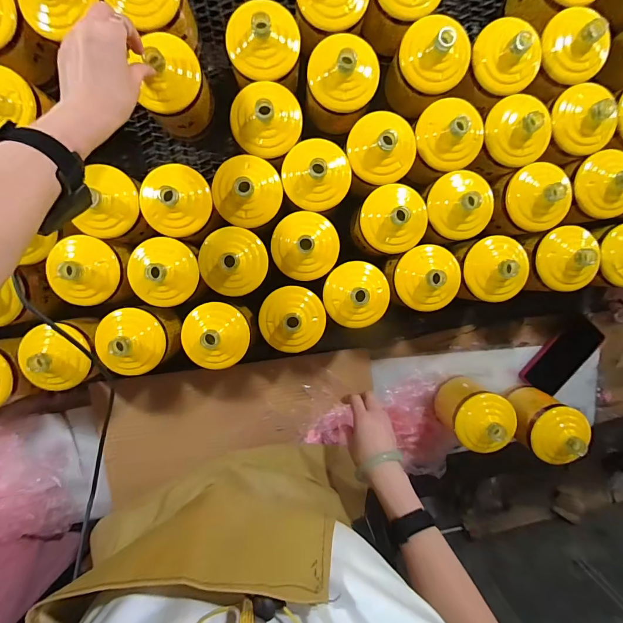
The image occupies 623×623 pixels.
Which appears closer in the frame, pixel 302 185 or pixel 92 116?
pixel 92 116

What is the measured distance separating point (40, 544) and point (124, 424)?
0.283m

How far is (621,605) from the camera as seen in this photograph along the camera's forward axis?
142.1 cm

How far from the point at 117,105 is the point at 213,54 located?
0.324 meters

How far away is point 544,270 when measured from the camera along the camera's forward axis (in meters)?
0.541

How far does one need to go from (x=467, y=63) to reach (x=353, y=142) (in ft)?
0.625

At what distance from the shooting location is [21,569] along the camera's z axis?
61.5 cm

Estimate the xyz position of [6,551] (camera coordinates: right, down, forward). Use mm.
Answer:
(-532, 417, 613)

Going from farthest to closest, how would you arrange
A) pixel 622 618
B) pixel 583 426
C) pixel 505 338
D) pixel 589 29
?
pixel 622 618
pixel 505 338
pixel 583 426
pixel 589 29

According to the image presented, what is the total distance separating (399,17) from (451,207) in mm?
272

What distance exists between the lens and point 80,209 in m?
0.380

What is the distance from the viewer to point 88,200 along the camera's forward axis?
0.383 metres

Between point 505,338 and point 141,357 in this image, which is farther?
point 505,338

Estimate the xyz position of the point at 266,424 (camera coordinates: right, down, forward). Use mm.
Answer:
(-87, 215, 672)

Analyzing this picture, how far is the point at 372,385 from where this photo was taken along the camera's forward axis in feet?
2.220

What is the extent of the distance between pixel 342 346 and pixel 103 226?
0.424 m

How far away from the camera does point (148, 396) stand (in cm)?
63.8

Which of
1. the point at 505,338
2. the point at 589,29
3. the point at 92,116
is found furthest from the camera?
the point at 505,338

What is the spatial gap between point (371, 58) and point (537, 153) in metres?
0.276

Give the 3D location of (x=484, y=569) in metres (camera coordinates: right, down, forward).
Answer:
(0.807, 1.204, 1.645)

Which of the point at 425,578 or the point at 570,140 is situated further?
the point at 570,140

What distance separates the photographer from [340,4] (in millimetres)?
464

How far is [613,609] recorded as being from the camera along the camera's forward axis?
4.693 ft
